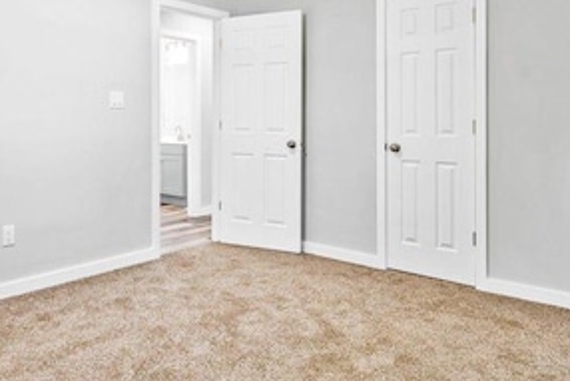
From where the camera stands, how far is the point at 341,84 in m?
4.39

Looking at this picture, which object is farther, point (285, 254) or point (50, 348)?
point (285, 254)

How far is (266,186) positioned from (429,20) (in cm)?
189

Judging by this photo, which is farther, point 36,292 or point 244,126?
point 244,126

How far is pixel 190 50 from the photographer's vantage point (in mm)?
6181

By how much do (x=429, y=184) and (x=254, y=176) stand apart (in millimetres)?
1504

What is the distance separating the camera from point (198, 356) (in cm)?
263

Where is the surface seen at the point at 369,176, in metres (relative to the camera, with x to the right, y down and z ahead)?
(0.64, -0.14, 4.35)

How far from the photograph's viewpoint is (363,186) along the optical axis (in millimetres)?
4390

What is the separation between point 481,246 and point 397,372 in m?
1.55

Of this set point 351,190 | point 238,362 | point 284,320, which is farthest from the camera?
point 351,190

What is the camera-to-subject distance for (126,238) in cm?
404

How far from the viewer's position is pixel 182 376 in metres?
2.43

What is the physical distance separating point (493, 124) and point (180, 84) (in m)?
4.84

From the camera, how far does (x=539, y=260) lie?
3681 millimetres

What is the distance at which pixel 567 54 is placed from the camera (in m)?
3.43

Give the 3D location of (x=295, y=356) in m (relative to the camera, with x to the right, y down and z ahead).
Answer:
(0.03, 0.77, 2.70)

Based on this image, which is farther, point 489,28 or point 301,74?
point 301,74

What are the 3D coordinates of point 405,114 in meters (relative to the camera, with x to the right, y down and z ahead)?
(0.87, -0.59, 4.09)

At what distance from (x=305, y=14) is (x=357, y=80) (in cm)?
76

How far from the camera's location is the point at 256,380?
2434 mm

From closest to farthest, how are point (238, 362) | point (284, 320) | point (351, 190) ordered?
point (238, 362) → point (284, 320) → point (351, 190)

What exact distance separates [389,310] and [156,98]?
2.29 m
